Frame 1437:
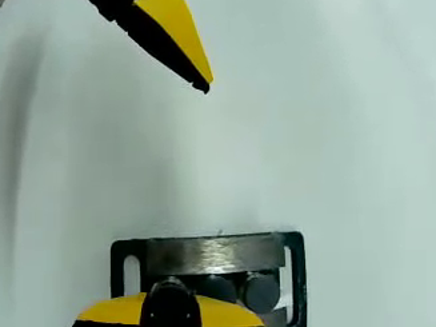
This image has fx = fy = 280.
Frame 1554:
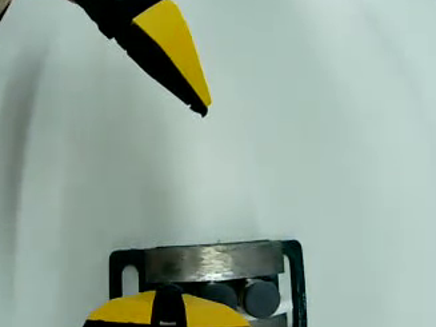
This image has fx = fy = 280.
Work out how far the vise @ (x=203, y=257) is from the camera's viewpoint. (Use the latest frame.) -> 153 mm
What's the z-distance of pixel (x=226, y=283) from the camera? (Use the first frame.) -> 138 mm
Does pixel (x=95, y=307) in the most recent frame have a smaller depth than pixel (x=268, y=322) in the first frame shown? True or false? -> False
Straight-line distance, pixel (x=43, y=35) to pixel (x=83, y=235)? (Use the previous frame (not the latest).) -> 222 mm
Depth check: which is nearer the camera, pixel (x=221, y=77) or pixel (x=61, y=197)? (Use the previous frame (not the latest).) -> Pixel (x=61, y=197)
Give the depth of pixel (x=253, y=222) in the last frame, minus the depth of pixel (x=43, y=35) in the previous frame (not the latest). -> -33 mm
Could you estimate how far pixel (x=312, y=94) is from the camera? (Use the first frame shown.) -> 249 mm
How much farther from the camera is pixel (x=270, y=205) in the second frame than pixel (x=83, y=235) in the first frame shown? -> 29 mm
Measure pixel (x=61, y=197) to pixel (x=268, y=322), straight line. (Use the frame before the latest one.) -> 172 mm
